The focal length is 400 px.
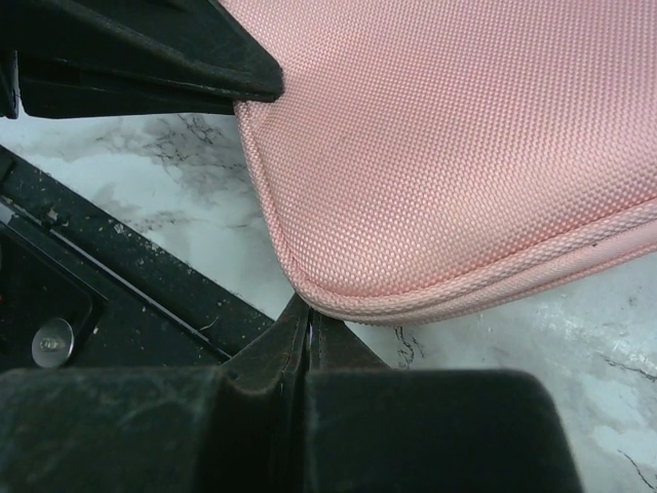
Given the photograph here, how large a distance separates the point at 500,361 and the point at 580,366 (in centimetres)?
3.2

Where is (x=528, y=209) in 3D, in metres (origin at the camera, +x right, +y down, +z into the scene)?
(0.049, -0.010, 0.099)

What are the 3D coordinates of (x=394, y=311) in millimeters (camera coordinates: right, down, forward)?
(16, 16, 103)

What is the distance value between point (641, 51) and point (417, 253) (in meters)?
0.077

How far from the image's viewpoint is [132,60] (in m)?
0.114

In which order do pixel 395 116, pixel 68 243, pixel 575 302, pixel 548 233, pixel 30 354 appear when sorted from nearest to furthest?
pixel 548 233
pixel 395 116
pixel 575 302
pixel 30 354
pixel 68 243

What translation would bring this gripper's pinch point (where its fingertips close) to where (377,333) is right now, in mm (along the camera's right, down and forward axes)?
(28, 22, 48)

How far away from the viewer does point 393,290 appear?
0.103 m

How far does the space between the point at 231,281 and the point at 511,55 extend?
0.169m

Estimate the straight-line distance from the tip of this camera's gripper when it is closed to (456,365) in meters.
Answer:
0.080

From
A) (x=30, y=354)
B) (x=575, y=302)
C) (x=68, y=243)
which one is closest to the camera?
(x=575, y=302)

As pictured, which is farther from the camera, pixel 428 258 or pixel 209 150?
pixel 209 150

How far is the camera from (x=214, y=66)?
0.126 metres

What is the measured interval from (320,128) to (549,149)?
0.065 metres

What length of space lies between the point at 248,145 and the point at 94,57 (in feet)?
0.159

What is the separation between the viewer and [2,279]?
25.6cm

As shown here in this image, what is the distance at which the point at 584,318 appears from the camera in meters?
0.175

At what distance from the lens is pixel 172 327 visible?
22.8 centimetres

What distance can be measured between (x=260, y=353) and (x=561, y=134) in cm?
9.2

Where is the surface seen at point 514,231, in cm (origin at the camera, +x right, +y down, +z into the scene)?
(4.5, -0.4, 9.9)

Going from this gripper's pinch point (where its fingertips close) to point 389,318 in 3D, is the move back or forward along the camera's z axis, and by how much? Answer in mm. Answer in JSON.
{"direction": "back", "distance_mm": 44}

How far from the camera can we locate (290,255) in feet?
0.386

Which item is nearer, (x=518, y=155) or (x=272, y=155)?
(x=518, y=155)

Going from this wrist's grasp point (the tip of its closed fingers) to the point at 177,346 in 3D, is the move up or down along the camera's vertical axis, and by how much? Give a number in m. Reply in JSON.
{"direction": "down", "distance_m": 0.035}

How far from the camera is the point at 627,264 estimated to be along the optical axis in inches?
6.91

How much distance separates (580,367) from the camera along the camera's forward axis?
0.171 metres

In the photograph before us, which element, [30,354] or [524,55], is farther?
[30,354]
